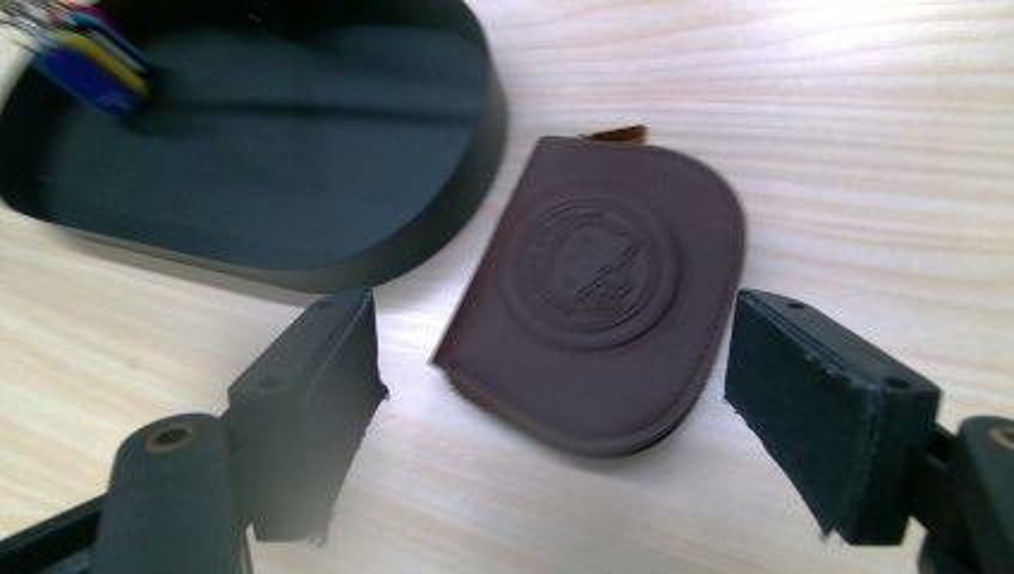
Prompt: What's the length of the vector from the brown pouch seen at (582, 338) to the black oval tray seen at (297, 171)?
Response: 17.0 centimetres

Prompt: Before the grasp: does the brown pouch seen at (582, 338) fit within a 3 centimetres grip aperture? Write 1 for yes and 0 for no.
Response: 0

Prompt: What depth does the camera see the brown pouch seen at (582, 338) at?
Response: 16.4 centimetres

